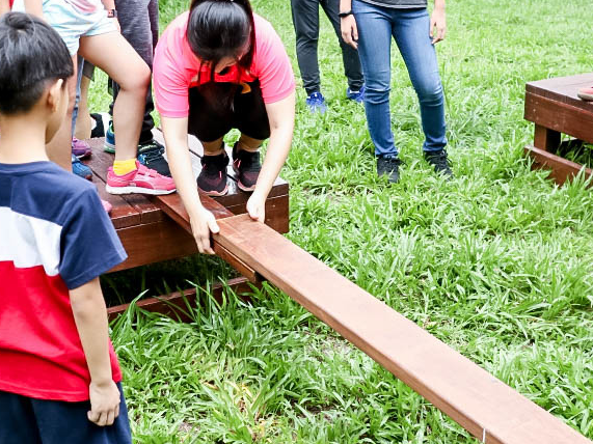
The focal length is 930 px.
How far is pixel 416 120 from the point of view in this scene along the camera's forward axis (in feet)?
19.0

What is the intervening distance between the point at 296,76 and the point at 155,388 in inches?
166

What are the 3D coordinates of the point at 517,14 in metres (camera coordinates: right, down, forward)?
(2.22, -2.09, 9.20)

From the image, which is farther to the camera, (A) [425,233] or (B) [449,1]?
(B) [449,1]

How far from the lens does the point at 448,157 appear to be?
16.8 ft

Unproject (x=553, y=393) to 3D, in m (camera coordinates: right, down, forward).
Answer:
(0.82, 0.55, 3.00)

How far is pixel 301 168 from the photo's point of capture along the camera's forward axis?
4.96 m

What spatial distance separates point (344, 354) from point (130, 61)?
1369mm

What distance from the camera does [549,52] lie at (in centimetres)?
755

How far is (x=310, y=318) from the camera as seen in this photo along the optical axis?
361 cm

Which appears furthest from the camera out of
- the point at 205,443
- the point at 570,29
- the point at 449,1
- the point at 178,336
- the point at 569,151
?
the point at 449,1

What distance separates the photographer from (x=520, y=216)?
4.35 meters

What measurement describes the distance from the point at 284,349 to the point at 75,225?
64.8 inches

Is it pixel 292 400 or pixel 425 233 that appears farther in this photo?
pixel 425 233

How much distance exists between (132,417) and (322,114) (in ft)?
10.4

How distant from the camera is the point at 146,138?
4177mm

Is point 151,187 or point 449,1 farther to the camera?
point 449,1

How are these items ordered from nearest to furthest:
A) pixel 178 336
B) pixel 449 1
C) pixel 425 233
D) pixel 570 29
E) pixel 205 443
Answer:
pixel 205 443, pixel 178 336, pixel 425 233, pixel 570 29, pixel 449 1

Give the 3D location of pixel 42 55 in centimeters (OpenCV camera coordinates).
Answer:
(-53, -35, 191)

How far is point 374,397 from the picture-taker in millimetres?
3056

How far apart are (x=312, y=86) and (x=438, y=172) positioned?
60.7 inches

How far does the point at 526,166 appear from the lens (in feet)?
16.4

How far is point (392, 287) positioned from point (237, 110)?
0.94m
